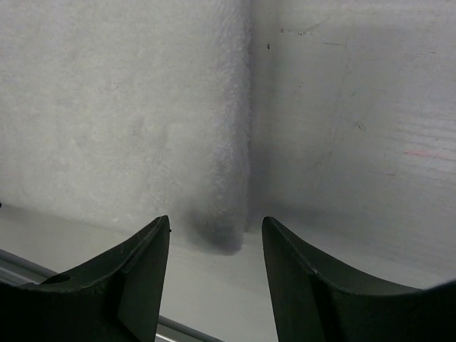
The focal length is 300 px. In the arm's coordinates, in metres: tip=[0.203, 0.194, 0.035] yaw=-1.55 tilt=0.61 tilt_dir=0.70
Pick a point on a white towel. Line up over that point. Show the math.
White towel: at (109, 108)
Going straight down, the gripper lands at: (222, 215)
Gap right in the picture ~ -0.063 m
Gap up in the picture ~ 0.051 m
Picture right, in the arm's axes = (cos(yaw), sin(yaw)) = (cos(-1.55), sin(-1.55)) = (0.021, -1.000)
Picture up, in the arm's axes = (-sin(yaw), cos(yaw)) = (1.000, 0.021)
Move = gap right * picture right + gap up * picture up = -0.063 * (0.021, -1.000) + 0.051 * (1.000, 0.021) = (0.050, 0.064) m
Target = tip + move = (0.203, 0.194) + (0.050, 0.064) = (0.253, 0.258) m
Distance to move = sqrt(0.050**2 + 0.064**2) = 0.081 m
Lined up before moving (within 0.02 m)? 0.081 >= 0.02, so no
